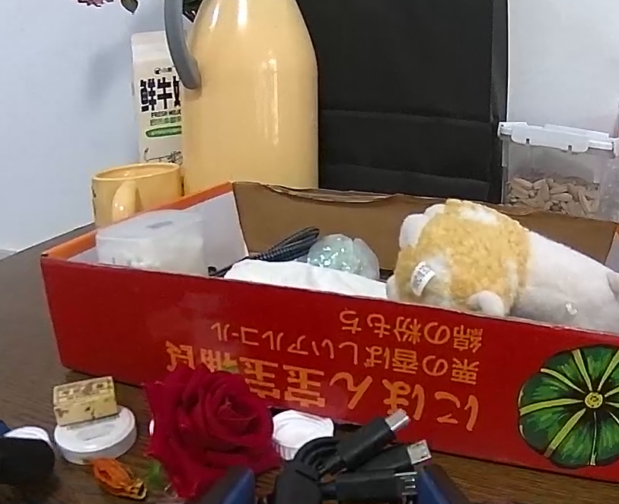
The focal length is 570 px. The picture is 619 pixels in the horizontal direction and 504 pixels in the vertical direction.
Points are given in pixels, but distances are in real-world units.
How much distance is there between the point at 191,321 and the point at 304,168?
1.061 ft

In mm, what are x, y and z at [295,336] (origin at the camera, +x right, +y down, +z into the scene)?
(-6, 37, 244)

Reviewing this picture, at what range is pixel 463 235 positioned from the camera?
23.9 cm

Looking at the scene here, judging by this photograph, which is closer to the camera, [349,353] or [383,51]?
[349,353]

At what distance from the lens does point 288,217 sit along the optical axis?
0.484 m

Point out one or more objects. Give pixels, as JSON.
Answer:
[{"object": "coiled black cable", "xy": [335, 500]}]

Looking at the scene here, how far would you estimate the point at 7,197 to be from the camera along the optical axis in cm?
111.3

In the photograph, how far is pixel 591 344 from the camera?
19.5 cm

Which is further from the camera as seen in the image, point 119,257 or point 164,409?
point 119,257

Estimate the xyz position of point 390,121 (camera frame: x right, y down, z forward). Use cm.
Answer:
(8.7, -14.3, 60.2)

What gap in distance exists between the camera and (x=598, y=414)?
0.202 m

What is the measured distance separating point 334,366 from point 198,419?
0.215 feet

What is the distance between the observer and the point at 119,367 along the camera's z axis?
0.972ft

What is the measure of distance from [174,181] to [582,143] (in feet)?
1.306

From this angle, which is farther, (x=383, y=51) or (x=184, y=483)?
(x=383, y=51)

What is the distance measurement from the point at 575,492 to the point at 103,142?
0.928 metres

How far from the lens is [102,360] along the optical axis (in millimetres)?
301

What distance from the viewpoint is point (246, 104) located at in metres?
0.517
